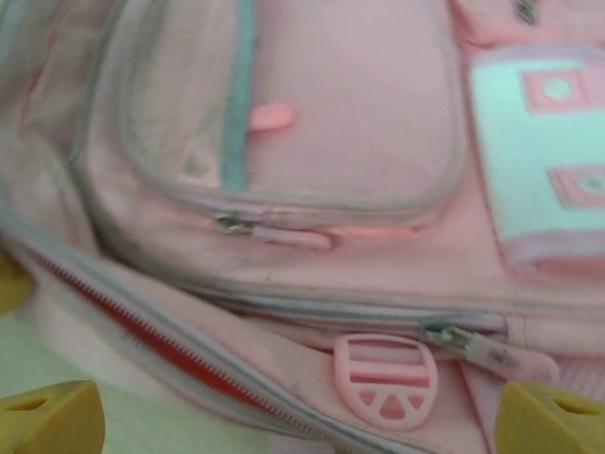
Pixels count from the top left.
depth from camera for point (x=48, y=324) -> 18.1 centimeters
depth from camera for point (x=60, y=407) -> 8.0 centimeters
I need to know if point (x=40, y=74) is closer than 10 centimeters to the camera. -> no
Which is nearer in depth, point (x=54, y=191) or point (x=32, y=43)? -> point (x=54, y=191)
camera to point (x=13, y=103) distance pls -> 22.9 centimeters
How much is the distance from point (x=40, y=74) to point (x=32, y=43)? -> 1.6 centimeters
From this vantage point, how far off is point (x=320, y=450)? -> 20.2 centimeters
